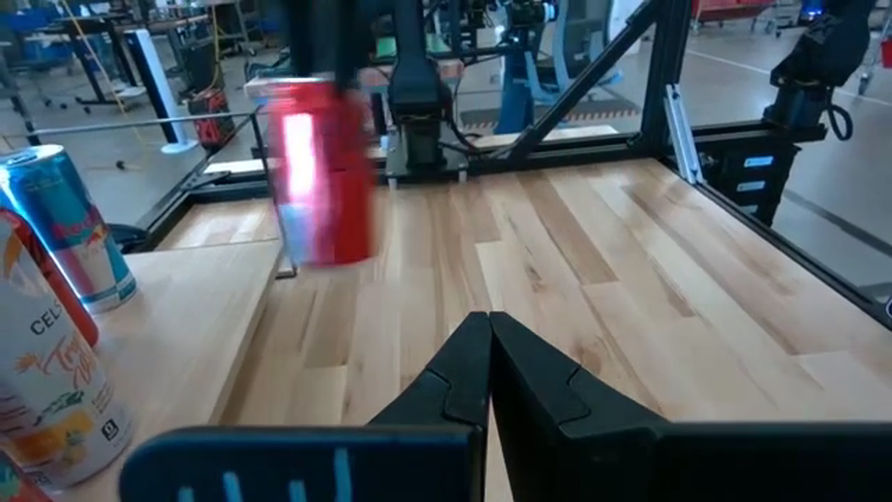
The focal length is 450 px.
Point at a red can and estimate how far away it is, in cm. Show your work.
Location: (324, 176)
Edges: (319, 79), (326, 265)
Size in pixels = √((326 − 319)² + (265 − 79)²) = 186 px
Real size ≈ 11.4 cm
Distance from the camera = focal length × real size / size in pixels = 450 × 11.4 / 186 = 27.6 cm
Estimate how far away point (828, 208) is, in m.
2.179
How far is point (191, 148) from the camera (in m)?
3.624
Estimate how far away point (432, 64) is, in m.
0.598
